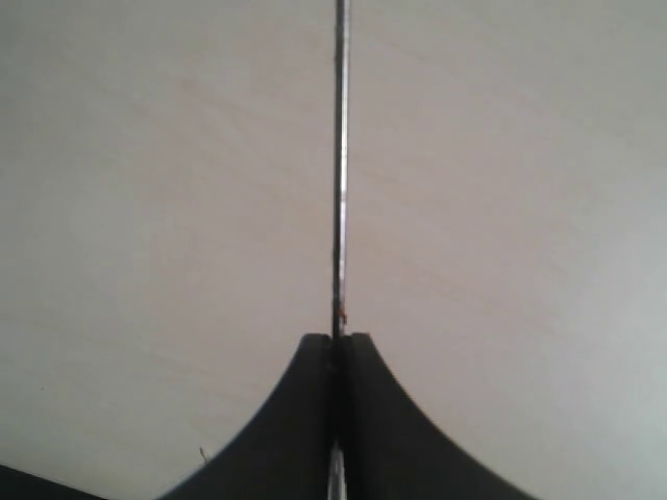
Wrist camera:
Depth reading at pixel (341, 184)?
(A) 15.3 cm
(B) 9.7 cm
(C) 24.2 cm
(C) 24.2 cm
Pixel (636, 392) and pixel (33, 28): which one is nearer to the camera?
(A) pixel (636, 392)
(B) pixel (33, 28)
(B) pixel (33, 28)
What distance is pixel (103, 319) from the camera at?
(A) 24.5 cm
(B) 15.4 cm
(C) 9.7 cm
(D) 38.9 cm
(A) 24.5 cm
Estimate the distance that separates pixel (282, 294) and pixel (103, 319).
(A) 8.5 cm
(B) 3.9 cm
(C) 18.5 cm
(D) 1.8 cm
(A) 8.5 cm
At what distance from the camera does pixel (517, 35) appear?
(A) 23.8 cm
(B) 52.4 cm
(A) 23.8 cm
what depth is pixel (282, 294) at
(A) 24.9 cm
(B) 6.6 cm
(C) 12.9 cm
(A) 24.9 cm
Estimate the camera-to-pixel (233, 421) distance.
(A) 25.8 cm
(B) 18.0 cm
(A) 25.8 cm
